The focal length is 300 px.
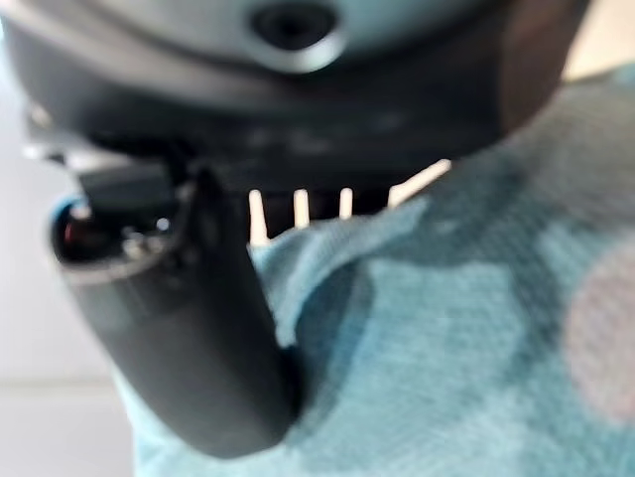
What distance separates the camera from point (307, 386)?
81 millimetres

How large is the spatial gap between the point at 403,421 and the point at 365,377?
13mm

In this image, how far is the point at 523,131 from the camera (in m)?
0.080

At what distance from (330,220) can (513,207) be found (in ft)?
0.185

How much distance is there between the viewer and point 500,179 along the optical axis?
0.078 metres

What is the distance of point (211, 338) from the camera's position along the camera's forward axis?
0.061m

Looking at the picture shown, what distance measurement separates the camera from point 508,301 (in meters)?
0.069

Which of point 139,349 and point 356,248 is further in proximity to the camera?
point 356,248

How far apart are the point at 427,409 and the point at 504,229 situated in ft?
0.154

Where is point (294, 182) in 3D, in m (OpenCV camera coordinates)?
(-0.005, -0.015, 0.068)

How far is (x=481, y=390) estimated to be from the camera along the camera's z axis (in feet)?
0.213

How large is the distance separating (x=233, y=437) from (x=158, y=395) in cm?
2.3

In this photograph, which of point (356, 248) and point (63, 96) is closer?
point (63, 96)

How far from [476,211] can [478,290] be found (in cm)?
2.1

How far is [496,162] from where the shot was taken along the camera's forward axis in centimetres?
7.9

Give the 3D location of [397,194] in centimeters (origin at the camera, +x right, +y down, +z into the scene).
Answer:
(2.5, -1.7, 9.3)

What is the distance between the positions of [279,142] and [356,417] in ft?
0.219

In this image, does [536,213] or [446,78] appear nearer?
[446,78]

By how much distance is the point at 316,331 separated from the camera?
0.269ft

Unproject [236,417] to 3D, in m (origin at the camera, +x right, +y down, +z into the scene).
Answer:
(-0.019, 0.040, 0.072)

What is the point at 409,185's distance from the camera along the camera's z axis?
3.60 inches
